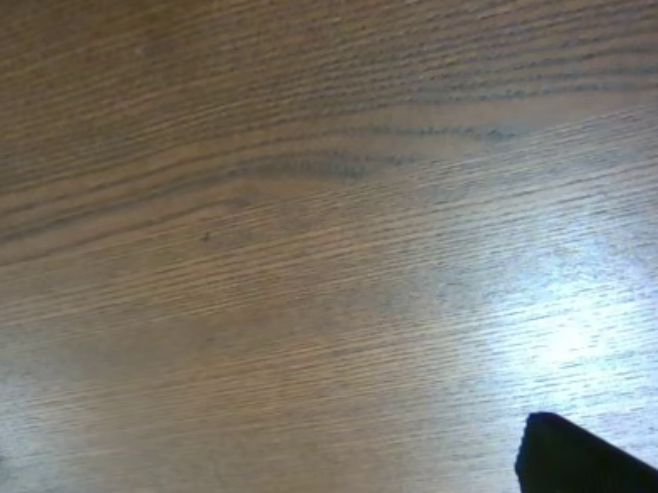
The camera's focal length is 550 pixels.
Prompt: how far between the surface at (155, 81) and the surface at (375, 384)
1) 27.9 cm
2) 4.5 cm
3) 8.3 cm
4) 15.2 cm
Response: 4

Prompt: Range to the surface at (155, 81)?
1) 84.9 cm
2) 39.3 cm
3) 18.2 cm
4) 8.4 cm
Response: 3

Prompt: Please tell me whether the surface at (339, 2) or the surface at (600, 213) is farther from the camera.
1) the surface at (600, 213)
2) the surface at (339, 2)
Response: 1

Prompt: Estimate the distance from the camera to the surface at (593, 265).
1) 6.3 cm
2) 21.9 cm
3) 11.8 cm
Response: 2

